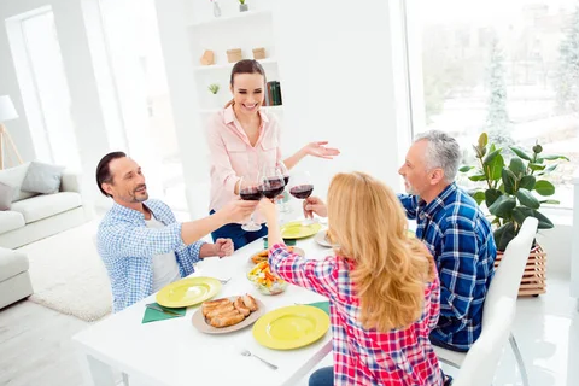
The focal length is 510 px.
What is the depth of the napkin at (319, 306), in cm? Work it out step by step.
Endpoints: (307, 303), (329, 314)
Actual size ≈ 7.4 cm
Size in pixels = √((329 − 307)² + (314 − 303)²) = 25 px
Distance from the camera = focal length × actual size ÷ size in pixels = 510 × 7.4 ÷ 25 = 151.0 cm
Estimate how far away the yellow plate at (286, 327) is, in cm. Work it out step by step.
Endpoints: (252, 333), (329, 320)
Actual size ≈ 22.5 cm
Size in pixels = √((329 − 252)² + (333 − 320)²) = 78 px
Distance from the camera = focal length × actual size ÷ size in pixels = 510 × 22.5 ÷ 78 = 147.1 cm
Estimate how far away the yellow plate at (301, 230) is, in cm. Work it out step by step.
Endpoints: (281, 227), (321, 227)
Actual size ≈ 17.6 cm
Size in pixels = 321 − 281 = 40 px
Distance from the camera = focal length × actual size ÷ size in pixels = 510 × 17.6 ÷ 40 = 224.4 cm
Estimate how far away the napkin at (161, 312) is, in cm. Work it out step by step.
Endpoints: (142, 317), (186, 310)
Actual size ≈ 14.1 cm
Size in pixels = √((186 − 142)² + (317 − 310)²) = 45 px
Distance from the camera = focal length × actual size ÷ size in pixels = 510 × 14.1 ÷ 45 = 159.8 cm
